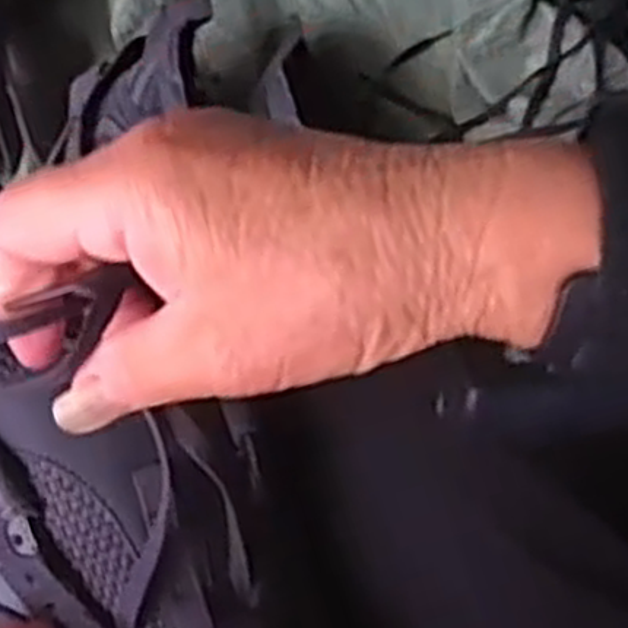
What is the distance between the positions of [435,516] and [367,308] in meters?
0.145

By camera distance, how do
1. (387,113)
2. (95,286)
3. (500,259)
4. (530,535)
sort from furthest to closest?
(387,113) > (530,535) > (95,286) > (500,259)

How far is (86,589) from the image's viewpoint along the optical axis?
31.9 centimetres

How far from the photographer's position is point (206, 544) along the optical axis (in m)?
0.333

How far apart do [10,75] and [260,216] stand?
61.0cm

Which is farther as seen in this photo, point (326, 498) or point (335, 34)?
point (335, 34)

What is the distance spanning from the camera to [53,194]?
26.6 centimetres

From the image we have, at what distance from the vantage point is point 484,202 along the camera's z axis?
0.803 feet

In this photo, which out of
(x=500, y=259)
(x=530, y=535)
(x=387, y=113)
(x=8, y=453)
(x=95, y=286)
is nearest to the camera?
(x=500, y=259)

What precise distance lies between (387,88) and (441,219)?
0.674 meters

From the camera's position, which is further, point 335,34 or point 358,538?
point 335,34

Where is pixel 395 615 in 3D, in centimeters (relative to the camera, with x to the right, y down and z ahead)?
(2.9, 10.6, 38.2)

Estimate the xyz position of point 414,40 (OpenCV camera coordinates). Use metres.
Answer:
(0.082, -0.225, 0.955)

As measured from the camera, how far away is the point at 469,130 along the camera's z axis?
88.7 cm

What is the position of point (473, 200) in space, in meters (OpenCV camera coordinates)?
(0.034, -0.024, 0.246)

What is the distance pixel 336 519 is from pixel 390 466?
28mm

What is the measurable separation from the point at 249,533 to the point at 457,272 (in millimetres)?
131

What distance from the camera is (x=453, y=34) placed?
3.014 feet

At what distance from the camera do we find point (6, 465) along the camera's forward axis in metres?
0.317

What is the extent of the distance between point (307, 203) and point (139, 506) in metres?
0.122

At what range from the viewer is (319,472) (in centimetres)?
37.6

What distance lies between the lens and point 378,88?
0.895 m

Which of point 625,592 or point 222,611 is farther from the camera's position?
point 625,592
